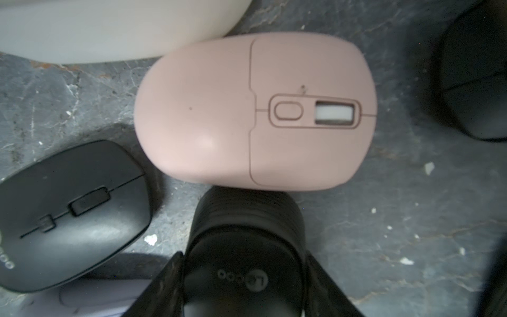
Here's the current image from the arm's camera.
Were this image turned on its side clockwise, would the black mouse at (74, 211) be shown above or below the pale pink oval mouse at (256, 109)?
Above.
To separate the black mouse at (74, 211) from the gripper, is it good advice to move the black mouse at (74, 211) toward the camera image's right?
No.
